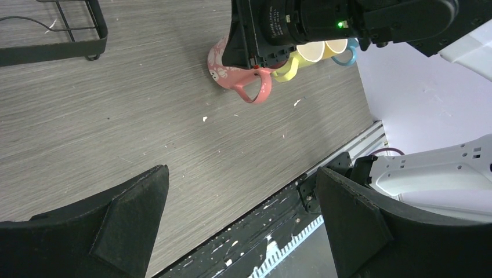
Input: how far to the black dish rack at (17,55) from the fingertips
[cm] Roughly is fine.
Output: Close to 28 centimetres.
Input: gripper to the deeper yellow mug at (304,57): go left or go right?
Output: The deeper yellow mug at (304,57)? right.
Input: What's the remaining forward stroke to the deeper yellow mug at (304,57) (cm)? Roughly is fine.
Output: Around 30 centimetres to go.
